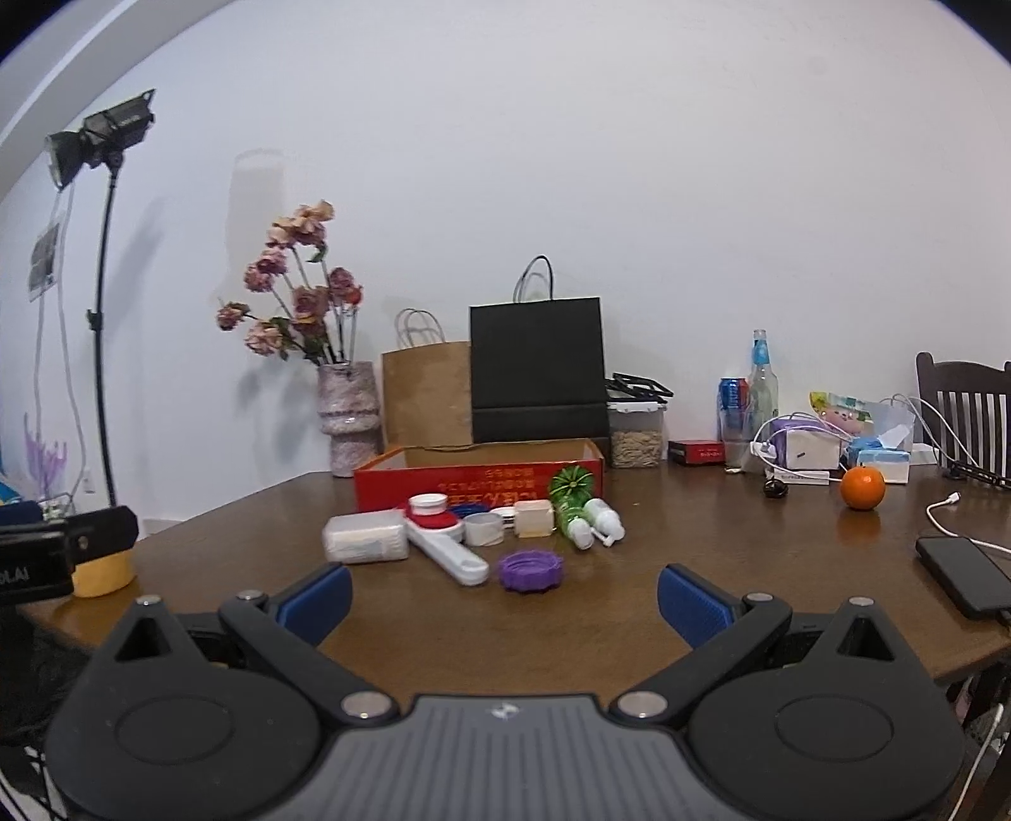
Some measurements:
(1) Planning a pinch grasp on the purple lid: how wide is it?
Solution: 2.1 in
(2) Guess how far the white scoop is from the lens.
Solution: 16.4 in
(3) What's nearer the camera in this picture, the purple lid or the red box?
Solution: The purple lid
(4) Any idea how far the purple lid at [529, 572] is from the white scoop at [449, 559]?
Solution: 3.3 in
